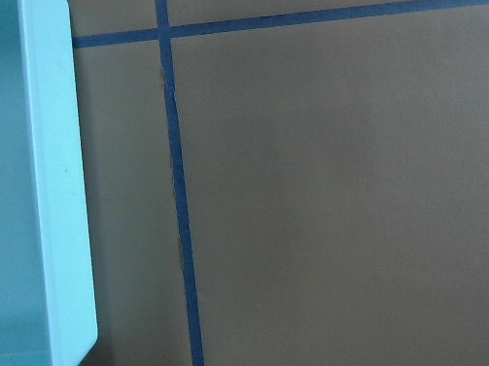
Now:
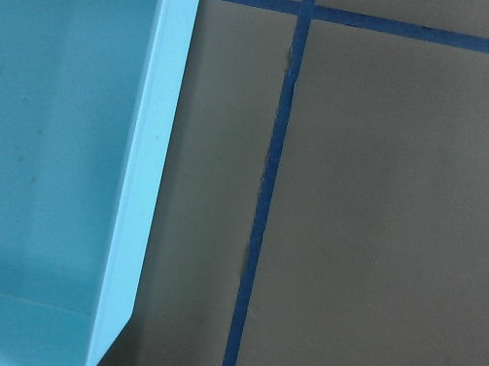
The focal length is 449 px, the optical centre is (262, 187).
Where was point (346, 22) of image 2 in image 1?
[199, 33]
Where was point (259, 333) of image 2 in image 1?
[213, 312]
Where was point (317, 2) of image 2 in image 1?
[171, 24]
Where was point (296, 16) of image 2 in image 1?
[157, 41]
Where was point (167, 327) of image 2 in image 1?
[133, 335]
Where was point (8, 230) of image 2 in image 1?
out of view
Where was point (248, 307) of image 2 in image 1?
[196, 293]
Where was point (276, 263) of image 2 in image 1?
[208, 247]
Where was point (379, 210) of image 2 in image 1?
[278, 174]
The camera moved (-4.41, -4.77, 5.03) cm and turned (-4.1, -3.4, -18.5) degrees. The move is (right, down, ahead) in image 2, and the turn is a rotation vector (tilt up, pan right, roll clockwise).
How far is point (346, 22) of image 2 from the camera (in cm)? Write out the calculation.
Match in image 1: (199, 33)
Lens distortion: small
Without the rotation = (199, 33) rotated by (4.1, 3.4, 18.5) degrees = (283, -11)
Disparity in x = 283 - 346 = -63 px
Pixels from centre = 283 - 262 = 21 px
Depth = (focal length · move right - pixels from centre · move ahead) / disparity = (449 · (-4.41) - 21 · 5.03) / (-63) = (-1980.09 - 105.63) / (-63) = -2085.72 / (-63) = 33.1 cm
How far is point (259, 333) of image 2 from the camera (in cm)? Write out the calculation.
Match in image 1: (213, 312)
Lens distortion: small
Without the rotation = (213, 312) rotated by (4.1, 3.4, 18.5) degrees = (209, 261)
Disparity in y = 261 - 333 = -72 px
Pixels from centre = 261 - 187 = 74 px
Depth = (focal length · move down - pixels from centre · move ahead) / disparity = (449 · (-4.77) - 74 · 5.03) / (-72) = (-2141.73 - 372.22) / (-72) = -2513.95 / (-72) = 34.9 cm
